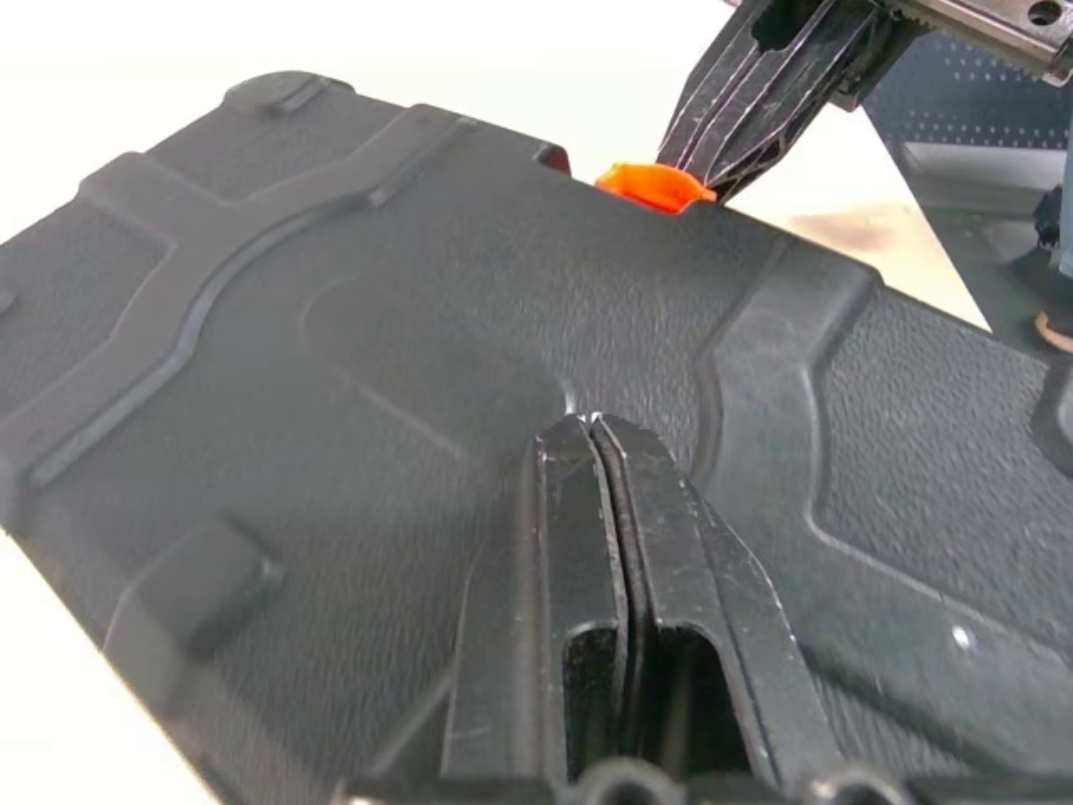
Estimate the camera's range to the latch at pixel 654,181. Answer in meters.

Roughly 0.157 m

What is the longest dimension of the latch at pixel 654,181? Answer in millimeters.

Roughly 26 mm

